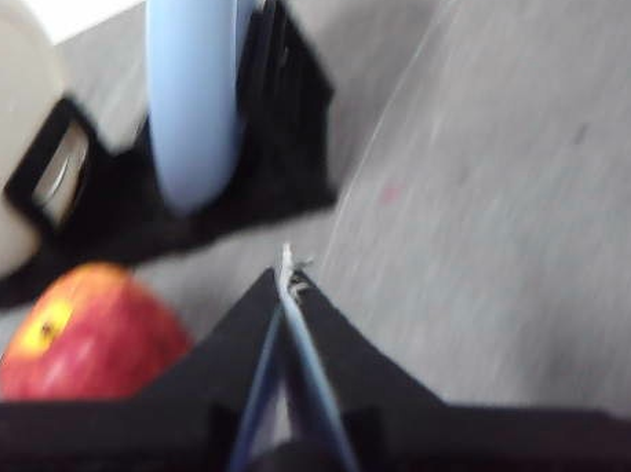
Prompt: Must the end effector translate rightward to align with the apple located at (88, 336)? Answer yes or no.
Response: no

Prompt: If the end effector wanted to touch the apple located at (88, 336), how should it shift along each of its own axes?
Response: left: 75 millimetres; down: 76 millimetres; forward: 85 millimetres

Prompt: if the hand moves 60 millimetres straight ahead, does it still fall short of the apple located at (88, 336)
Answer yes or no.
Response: yes

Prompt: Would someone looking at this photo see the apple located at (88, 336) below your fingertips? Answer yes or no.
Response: yes

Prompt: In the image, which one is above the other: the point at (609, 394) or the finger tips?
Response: the finger tips

